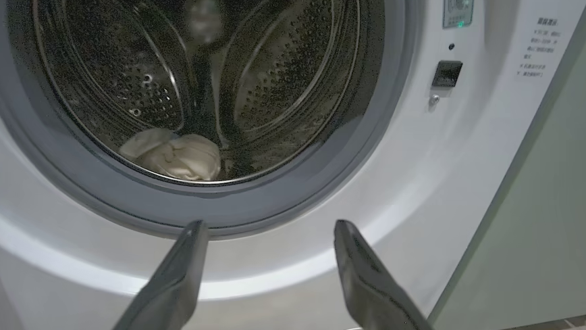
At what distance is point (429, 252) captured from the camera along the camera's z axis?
378 mm

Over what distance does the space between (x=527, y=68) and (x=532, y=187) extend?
144mm

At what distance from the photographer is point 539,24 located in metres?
0.259

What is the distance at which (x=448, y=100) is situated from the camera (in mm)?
298

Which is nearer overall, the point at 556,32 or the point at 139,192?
the point at 556,32

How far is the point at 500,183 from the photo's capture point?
1.144 feet

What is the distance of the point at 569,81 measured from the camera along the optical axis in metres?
0.296

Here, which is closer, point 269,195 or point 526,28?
point 526,28

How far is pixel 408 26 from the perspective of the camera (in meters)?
0.256

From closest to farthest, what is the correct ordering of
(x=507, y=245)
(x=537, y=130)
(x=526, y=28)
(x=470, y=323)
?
(x=526, y=28) → (x=537, y=130) → (x=507, y=245) → (x=470, y=323)

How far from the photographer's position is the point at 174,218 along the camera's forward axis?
0.321 m

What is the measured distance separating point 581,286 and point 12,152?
2.443ft

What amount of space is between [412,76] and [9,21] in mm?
297

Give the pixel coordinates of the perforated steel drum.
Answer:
(273, 67)

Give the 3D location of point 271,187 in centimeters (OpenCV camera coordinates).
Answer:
(-2.3, 2.4, 34.8)

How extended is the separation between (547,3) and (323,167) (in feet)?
0.694

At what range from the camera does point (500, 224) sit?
37.9 cm

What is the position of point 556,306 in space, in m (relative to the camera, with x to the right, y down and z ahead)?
(0.423, 0.227, 0.528)
